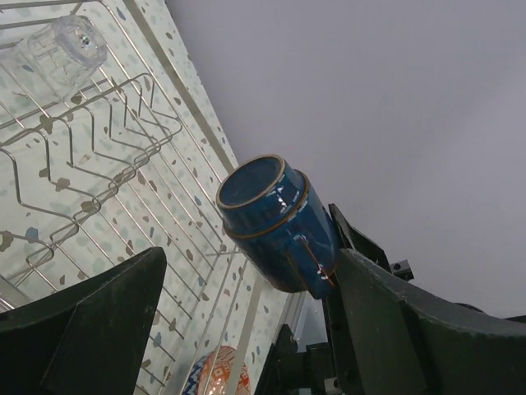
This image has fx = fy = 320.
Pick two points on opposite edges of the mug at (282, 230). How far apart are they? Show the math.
True size ≈ 5.9 cm
Edge pixels: (250, 259), (319, 199)
Size in the image = √((319 − 250)² + (259 − 199)²) = 91 px
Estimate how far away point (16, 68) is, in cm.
33.7
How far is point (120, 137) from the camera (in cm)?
44.2
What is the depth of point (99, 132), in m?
0.41
